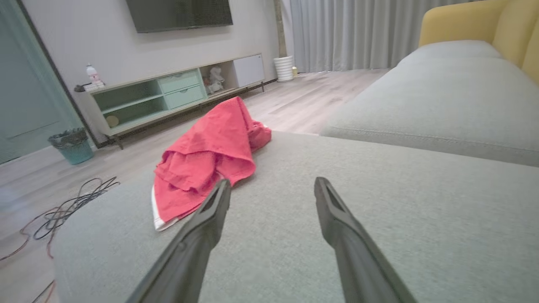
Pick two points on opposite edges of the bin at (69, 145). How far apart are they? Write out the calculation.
Actual span ≈ 27.7 cm
Edge pixels: (64, 131), (77, 163)
Span in the image = sqrt((77 - 64)^2 + (163 - 131)^2) = 35 px
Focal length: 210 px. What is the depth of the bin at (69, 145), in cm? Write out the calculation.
Distance from the camera = focal length * actual span / span in the image = 210 * 27.7 / 35 = 166.2 cm
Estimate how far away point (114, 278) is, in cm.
22.9
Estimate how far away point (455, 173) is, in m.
0.26
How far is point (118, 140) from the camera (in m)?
1.79
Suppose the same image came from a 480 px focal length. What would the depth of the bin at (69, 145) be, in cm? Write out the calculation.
Distance from the camera = focal length * actual span / span in the image = 480 * 27.7 / 35 = 379.9 cm
